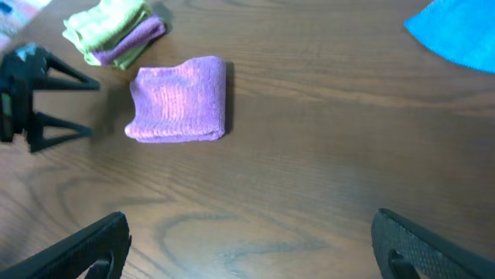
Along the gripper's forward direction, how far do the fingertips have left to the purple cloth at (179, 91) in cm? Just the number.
28.3
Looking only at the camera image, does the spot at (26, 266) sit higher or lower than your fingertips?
lower
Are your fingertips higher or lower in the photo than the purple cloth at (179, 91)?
lower
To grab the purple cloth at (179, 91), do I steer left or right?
left
